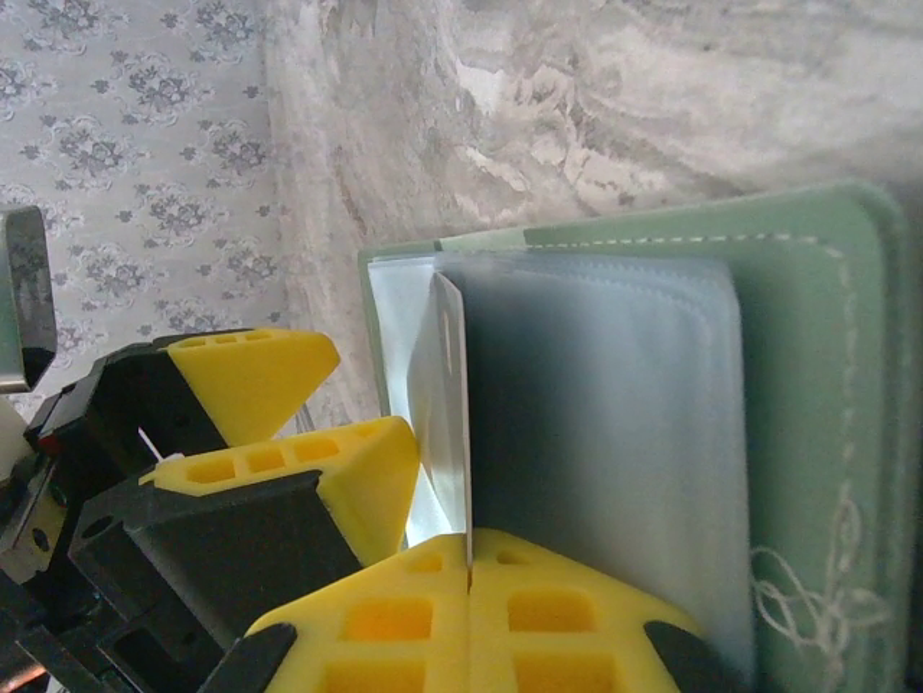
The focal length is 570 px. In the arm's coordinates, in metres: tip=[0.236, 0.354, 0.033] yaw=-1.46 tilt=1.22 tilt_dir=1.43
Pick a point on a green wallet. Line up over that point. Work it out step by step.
Green wallet: at (822, 260)
Going straight down, the gripper lands at: (530, 546)
Error right in the image ~ 0.046 m
Error up in the image ~ 0.050 m
Image right, in the arm's axes = (cos(yaw), sin(yaw)) = (cos(-1.46), sin(-1.46)) = (0.111, -0.994)
Image up, in the arm's axes = (-sin(yaw), cos(yaw)) = (0.994, 0.111)
Move = error right * image right + error up * image up = 0.046 * (0.111, -0.994) + 0.050 * (0.994, 0.111) = (0.055, -0.040) m
New position = tip + move = (0.236, 0.354) + (0.055, -0.040) = (0.291, 0.314) m
Distance to move = sqrt(0.055**2 + (-0.040)**2) = 0.068 m
Lined up already (within 0.02 m)? 0.068 >= 0.02, so no
